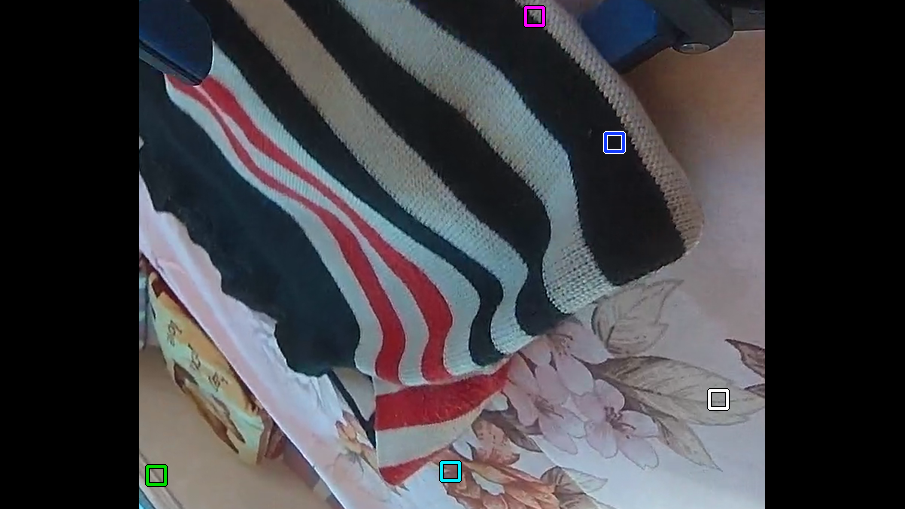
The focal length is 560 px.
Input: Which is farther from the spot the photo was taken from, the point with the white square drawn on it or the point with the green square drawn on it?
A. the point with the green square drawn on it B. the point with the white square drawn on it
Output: A
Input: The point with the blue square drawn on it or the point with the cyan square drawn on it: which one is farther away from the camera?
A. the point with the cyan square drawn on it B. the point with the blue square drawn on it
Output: A
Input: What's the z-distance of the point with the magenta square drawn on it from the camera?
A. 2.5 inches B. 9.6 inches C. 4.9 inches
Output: C
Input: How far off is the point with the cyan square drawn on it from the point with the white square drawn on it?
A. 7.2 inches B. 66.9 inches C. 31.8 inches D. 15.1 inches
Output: A
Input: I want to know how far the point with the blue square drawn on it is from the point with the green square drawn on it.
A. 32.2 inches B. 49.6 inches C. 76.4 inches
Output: C
